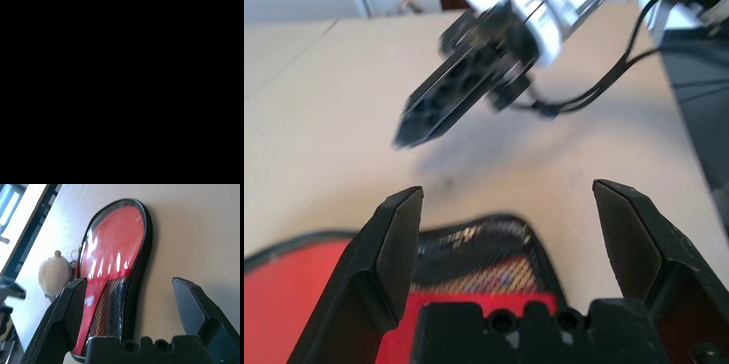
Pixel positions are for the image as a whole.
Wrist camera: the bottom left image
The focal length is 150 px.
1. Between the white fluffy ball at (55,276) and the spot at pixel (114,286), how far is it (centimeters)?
16.3cm.
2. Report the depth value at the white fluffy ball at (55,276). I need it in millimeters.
308mm.
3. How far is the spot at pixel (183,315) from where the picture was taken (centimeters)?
10.0cm.
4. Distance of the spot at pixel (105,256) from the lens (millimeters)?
251mm.
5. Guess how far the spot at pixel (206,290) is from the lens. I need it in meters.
0.147m.
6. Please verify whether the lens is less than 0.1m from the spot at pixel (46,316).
Yes.
